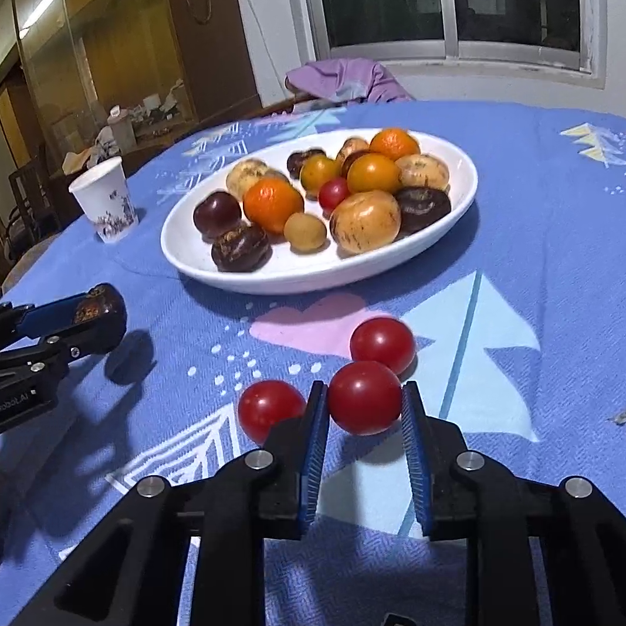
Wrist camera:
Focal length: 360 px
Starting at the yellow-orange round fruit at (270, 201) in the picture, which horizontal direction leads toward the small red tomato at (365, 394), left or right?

right

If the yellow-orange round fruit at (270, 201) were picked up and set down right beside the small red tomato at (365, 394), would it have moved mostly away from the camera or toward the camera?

toward the camera

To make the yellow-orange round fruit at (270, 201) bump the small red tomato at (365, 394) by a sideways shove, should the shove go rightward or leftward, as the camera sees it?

rightward

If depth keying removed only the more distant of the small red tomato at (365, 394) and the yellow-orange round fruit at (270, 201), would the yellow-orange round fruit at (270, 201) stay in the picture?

no

